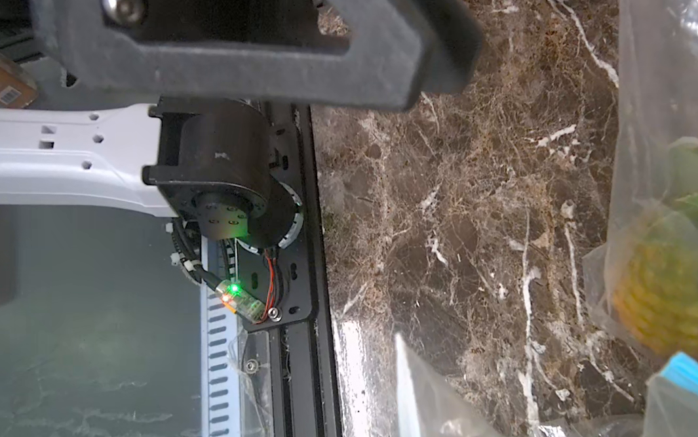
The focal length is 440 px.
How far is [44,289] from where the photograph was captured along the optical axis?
533mm

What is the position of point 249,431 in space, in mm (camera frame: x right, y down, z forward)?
(-85, 179, 400)

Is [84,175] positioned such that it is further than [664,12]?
Yes

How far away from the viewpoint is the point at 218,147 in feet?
1.11

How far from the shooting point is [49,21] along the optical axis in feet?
0.38

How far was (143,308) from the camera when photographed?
0.48m

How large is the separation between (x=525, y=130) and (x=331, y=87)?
14.41 inches

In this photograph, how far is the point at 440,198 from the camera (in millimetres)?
419

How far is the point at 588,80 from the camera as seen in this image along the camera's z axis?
408 mm

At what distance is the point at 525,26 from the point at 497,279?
25.4 centimetres

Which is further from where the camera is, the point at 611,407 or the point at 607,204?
the point at 607,204

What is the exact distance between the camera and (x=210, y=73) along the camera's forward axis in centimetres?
10.4

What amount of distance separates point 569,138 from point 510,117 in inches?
2.37

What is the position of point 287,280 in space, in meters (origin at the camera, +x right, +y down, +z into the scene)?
(-0.054, 0.057, 0.433)

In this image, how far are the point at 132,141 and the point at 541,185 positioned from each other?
12.90 inches

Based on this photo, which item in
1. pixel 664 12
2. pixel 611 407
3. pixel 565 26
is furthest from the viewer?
pixel 565 26

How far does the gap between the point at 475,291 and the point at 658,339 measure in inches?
5.97

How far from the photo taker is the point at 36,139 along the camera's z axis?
0.34 meters

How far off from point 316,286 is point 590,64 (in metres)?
0.34

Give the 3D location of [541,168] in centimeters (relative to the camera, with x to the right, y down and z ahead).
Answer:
(18.3, -4.3, 39.4)

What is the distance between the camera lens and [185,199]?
1.146ft

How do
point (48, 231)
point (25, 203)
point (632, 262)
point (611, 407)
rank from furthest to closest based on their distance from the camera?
point (48, 231) → point (25, 203) → point (611, 407) → point (632, 262)
